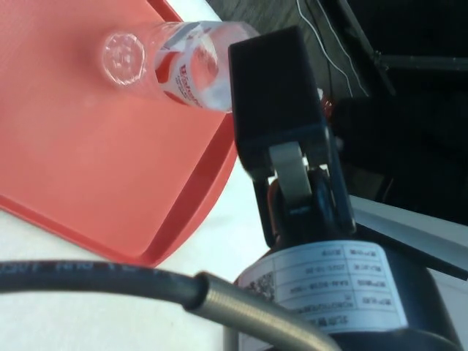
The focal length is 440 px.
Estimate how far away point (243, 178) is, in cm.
62.9
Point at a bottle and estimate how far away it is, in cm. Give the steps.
Position in the image: (176, 61)
Opposite edges: (169, 99), (183, 22)
Apparent span = sqrt((183 - 169)^2 + (99 - 22)^2) = 78 px
True span ≈ 6.2 cm
Depth = focal length * true span / apparent span = 440 * 6.2 / 78 = 35.0 cm
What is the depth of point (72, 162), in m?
0.448
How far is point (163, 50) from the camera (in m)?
0.356
